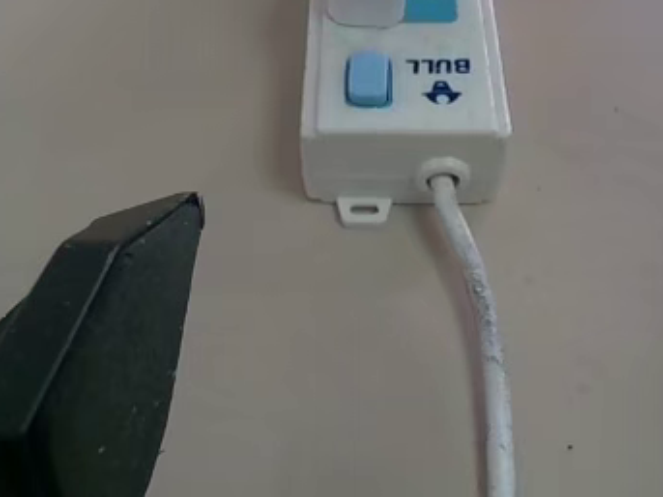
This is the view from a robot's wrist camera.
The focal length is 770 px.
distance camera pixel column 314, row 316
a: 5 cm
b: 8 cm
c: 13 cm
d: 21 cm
d
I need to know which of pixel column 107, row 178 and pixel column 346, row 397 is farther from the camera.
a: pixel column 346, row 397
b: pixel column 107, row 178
b
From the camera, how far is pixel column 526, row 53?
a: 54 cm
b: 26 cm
b
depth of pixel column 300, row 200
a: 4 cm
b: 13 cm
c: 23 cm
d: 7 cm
c
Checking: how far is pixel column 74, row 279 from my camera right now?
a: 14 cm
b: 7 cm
b
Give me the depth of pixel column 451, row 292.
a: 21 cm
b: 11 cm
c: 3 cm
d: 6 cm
a
